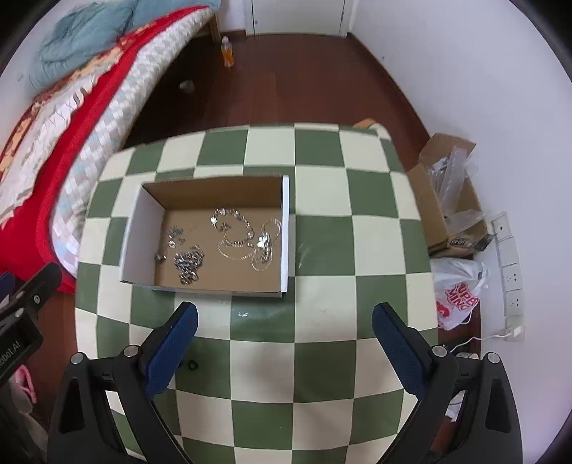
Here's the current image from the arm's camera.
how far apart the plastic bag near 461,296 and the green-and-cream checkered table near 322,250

The distance of the plastic bag near 461,296 from the green-and-cream checkered table near 322,250 is about 527mm.

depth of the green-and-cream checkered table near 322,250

In this image, the depth of the green-and-cream checkered table near 322,250 is roughly 268mm.

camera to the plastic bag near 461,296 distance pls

The plastic bag near 461,296 has a depth from the camera of 469mm.

